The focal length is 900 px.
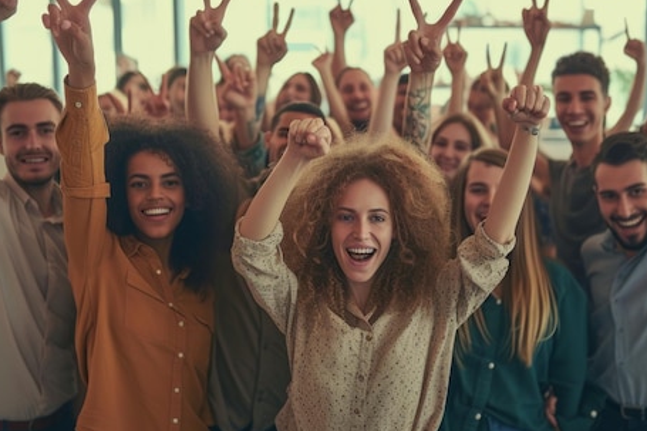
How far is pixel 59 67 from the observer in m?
10.6

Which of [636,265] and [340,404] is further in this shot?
[636,265]

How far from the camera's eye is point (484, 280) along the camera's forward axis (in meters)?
1.75

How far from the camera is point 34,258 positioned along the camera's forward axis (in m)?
2.12

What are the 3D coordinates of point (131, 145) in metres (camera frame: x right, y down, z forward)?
(-0.43, -0.16, 2.03)

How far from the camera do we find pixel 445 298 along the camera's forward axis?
1793mm

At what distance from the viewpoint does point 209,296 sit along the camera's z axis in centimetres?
202

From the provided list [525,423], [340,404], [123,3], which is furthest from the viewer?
[123,3]

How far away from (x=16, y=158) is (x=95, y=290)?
1.63ft

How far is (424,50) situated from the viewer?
2.33m

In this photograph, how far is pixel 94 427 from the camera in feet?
6.25

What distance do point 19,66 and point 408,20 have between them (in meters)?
4.62

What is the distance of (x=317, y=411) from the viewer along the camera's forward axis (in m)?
1.74

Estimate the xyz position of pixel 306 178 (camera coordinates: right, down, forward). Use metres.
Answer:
(-0.04, -0.08, 1.91)

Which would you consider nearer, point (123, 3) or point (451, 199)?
point (451, 199)

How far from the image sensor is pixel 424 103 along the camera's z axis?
2.54 meters

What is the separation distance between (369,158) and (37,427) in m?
1.02

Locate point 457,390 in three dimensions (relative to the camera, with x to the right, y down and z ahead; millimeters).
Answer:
(304, 397, 2048)

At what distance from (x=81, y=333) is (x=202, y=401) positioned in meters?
0.30

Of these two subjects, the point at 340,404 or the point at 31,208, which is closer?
the point at 340,404

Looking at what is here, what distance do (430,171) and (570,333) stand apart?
1.85 feet

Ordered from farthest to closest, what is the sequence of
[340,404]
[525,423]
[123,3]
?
[123,3] > [525,423] > [340,404]

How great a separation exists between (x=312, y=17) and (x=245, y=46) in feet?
2.86
